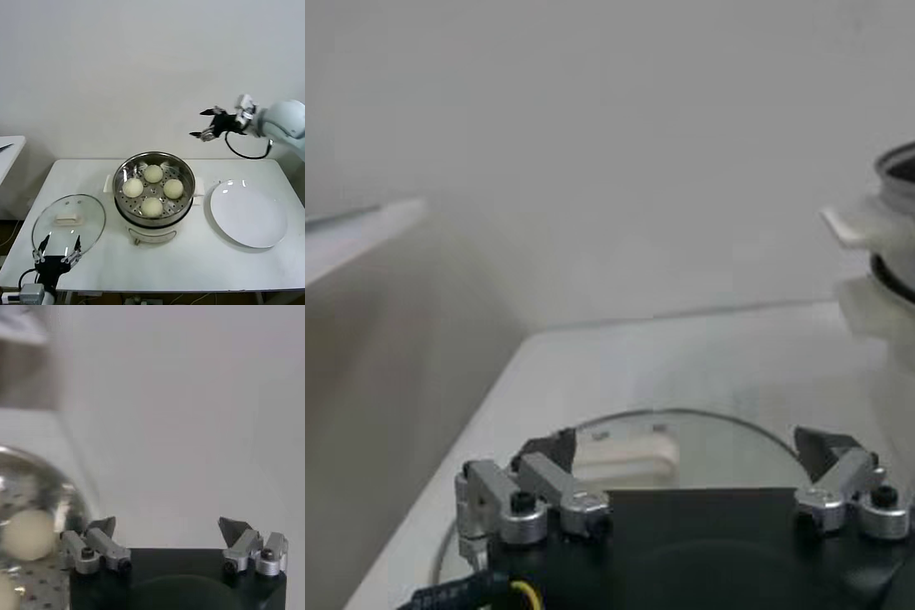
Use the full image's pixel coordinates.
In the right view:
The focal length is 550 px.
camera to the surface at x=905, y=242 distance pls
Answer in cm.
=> approximately 31.5 cm
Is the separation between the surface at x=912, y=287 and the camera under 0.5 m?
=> yes
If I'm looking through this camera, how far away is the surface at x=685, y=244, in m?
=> approximately 0.695 m
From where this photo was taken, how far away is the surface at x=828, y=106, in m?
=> approximately 0.606 m
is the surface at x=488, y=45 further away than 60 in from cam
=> no
